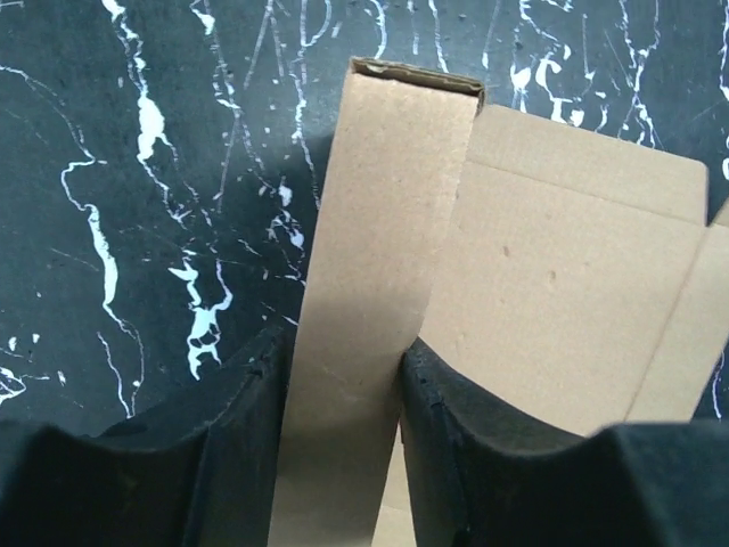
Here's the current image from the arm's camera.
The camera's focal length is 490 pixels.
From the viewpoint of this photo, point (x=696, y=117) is two hundred forty-nine millimetres away.
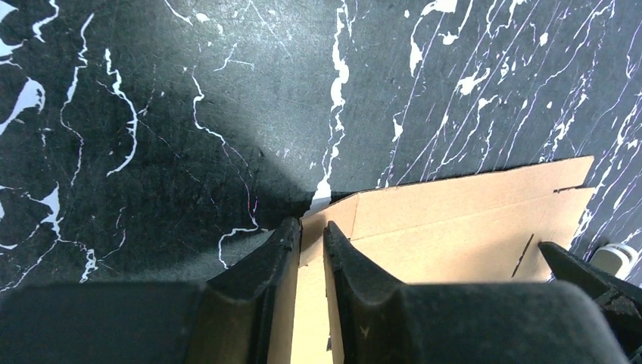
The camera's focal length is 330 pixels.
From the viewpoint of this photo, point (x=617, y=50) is two hundred fifteen millimetres away.
